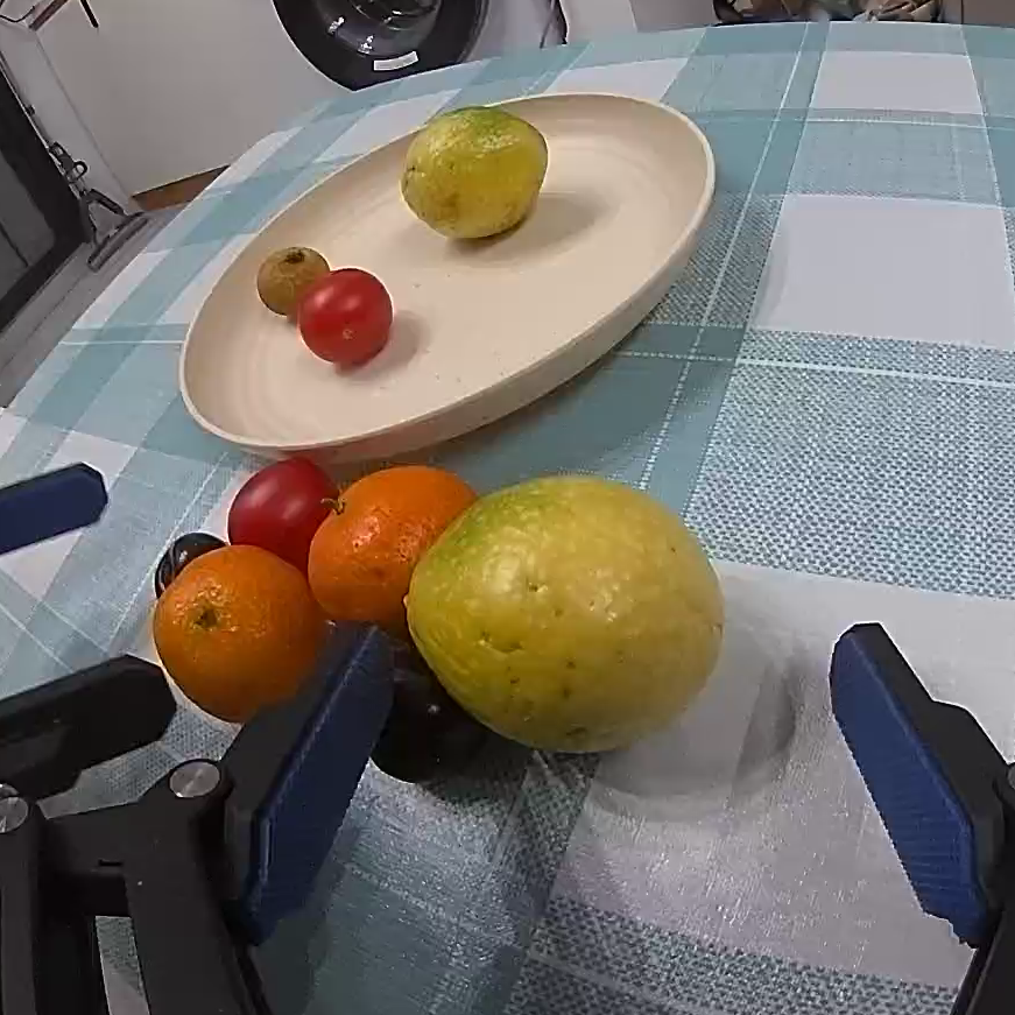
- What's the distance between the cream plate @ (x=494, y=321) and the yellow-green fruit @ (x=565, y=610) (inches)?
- Roughly 5.5 inches.
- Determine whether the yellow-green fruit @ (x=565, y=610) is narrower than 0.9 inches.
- Nope.
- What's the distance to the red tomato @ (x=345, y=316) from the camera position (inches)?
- Roughly 8.1 inches.
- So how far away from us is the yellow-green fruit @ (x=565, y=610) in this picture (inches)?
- Roughly 3.9 inches.
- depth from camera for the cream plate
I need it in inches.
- Roughly 8.7 inches.
